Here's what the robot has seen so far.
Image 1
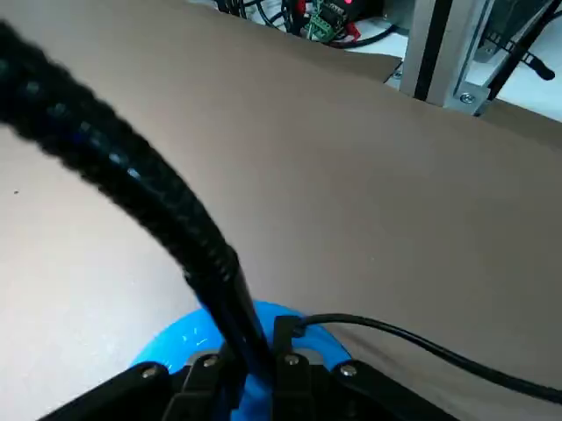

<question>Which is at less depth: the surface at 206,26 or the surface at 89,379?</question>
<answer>The surface at 89,379</answer>
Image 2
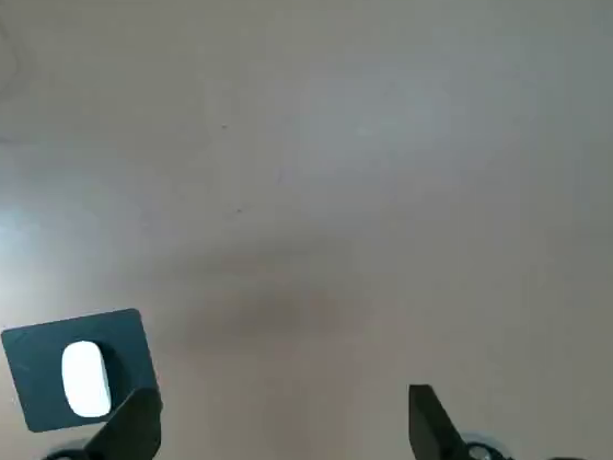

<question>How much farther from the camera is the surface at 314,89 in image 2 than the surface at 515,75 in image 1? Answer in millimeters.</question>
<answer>264 mm</answer>
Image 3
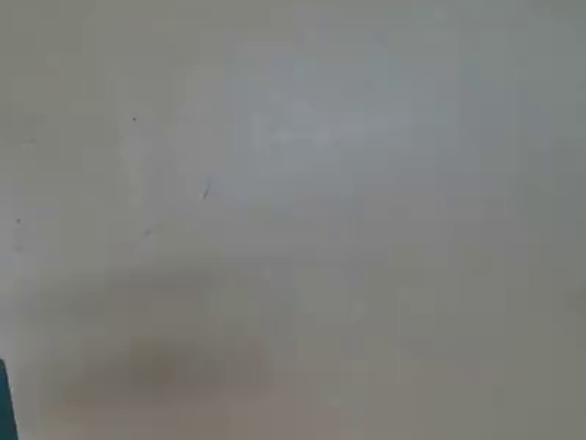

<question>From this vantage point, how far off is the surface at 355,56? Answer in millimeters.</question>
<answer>574 mm</answer>
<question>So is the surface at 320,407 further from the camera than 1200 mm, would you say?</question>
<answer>No</answer>
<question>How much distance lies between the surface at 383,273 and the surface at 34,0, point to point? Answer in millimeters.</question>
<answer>435 mm</answer>
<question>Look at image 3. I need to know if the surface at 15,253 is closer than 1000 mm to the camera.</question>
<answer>Yes</answer>
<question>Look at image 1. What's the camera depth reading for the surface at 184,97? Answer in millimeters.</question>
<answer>322 mm</answer>
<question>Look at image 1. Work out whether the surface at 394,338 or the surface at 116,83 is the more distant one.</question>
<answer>The surface at 116,83</answer>
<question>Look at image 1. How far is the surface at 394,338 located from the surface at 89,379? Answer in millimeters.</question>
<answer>173 mm</answer>
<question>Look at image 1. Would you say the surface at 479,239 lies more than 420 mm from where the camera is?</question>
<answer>No</answer>
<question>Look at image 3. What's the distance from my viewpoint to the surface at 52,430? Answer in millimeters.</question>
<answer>562 mm</answer>
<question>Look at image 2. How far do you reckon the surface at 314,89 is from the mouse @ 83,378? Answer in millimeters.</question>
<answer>507 mm</answer>
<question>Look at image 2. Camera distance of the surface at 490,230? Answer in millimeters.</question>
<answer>574 mm</answer>
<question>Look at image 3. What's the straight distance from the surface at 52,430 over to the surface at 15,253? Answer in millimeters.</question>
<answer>193 mm</answer>
